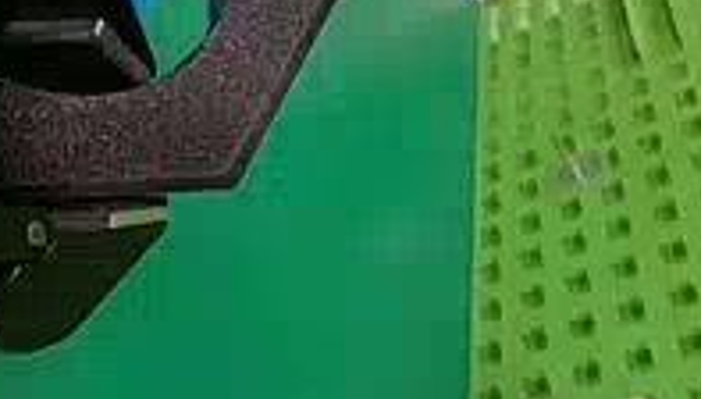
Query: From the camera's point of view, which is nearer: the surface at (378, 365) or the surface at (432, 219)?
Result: surface at (378, 365)
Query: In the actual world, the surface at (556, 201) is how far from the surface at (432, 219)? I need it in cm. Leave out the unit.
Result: 13.1
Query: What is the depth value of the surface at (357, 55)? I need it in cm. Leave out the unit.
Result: 77.9
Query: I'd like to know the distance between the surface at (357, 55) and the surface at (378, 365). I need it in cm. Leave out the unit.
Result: 31.4
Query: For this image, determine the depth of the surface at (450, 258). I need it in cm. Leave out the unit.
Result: 78.0
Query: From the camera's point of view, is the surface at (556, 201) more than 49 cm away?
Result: Yep
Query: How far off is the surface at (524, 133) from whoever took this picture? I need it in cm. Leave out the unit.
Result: 87.6
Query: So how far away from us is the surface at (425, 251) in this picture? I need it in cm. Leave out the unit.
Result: 74.7
